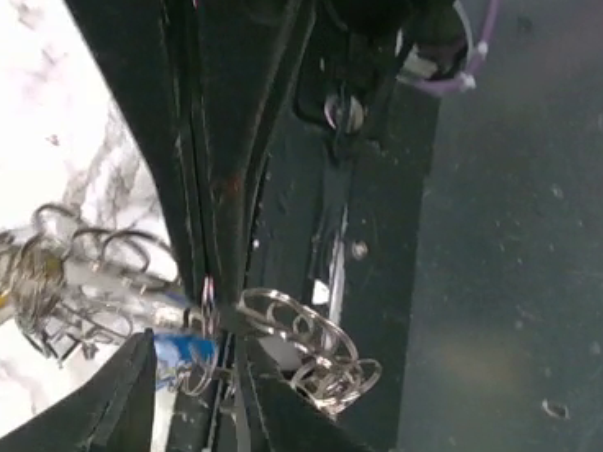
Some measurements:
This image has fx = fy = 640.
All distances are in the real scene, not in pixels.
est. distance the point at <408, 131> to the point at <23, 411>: 32.7 centimeters
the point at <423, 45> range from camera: 51.9 centimeters
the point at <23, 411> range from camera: 33.2 centimeters
